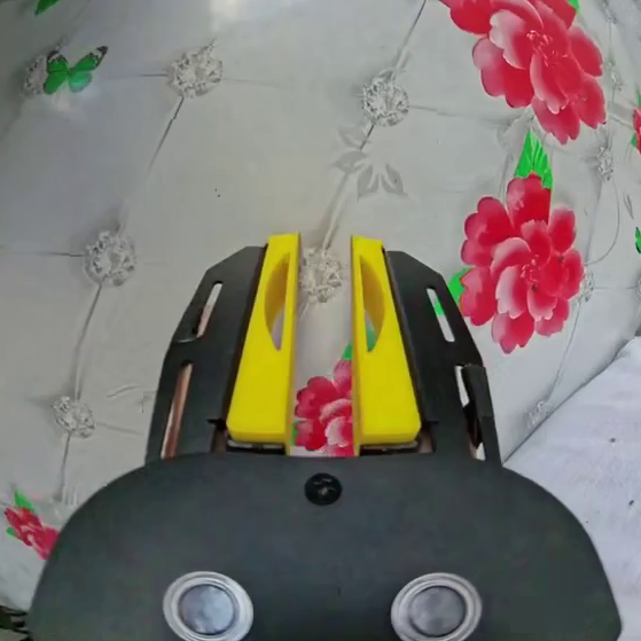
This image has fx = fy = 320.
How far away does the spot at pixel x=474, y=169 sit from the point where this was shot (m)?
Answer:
Estimated at 0.194 m.
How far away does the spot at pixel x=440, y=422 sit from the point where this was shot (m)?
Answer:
Estimated at 0.070 m.
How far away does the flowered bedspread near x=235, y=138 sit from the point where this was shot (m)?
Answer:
Estimated at 0.167 m.
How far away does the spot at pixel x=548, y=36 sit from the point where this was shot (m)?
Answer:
Estimated at 0.170 m.
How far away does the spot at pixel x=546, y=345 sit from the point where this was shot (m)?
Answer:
Estimated at 0.241 m.
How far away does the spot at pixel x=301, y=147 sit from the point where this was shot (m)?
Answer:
Estimated at 0.174 m.
